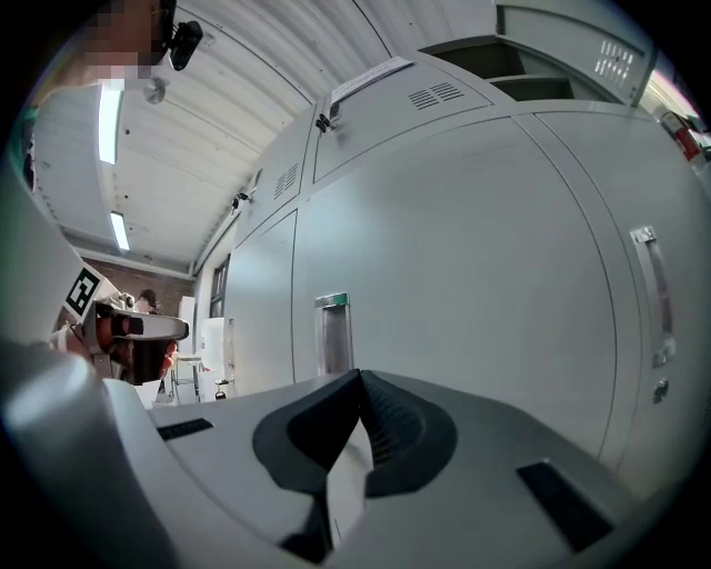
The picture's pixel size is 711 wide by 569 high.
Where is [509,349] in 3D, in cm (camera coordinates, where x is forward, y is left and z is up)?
(8.1, -9.5, -3.9)

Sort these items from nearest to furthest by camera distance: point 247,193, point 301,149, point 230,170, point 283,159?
point 301,149 < point 283,159 < point 247,193 < point 230,170

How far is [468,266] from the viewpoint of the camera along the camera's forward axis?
0.342ft

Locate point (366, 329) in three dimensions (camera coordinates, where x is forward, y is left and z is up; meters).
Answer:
(0.138, -0.006, -0.035)

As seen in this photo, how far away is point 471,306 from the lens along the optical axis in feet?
0.326

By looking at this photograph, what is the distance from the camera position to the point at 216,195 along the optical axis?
1639 mm

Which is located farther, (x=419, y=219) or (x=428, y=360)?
(x=419, y=219)

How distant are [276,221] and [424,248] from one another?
25.4 centimetres

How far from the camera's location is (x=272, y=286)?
22.9 centimetres

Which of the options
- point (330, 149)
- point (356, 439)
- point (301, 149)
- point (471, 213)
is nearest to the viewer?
point (471, 213)

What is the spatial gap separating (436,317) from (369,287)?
59mm

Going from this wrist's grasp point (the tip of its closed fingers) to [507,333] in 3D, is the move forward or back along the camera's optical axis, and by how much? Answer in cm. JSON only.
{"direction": "back", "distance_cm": 2.3}

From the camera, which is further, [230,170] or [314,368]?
[230,170]

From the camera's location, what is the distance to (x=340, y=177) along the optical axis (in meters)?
0.193

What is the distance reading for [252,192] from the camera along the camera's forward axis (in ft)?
1.277

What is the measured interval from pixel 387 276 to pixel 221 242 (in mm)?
3196

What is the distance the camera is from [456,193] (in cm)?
11.5

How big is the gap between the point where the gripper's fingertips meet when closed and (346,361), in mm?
39

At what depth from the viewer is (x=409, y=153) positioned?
0.473 feet

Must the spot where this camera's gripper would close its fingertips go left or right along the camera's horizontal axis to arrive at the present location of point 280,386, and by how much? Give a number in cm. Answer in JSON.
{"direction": "left", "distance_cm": 9.5}

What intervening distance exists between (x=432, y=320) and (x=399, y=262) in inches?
2.04

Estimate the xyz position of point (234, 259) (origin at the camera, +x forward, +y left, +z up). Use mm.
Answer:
(353, 305, 70)

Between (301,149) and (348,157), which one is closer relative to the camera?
(348,157)

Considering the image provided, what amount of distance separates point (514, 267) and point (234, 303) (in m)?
0.430

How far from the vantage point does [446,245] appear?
114mm

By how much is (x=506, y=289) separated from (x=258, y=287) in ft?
1.024

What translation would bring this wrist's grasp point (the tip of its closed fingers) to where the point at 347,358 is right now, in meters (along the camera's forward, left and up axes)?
(0.036, 0.004, -0.010)
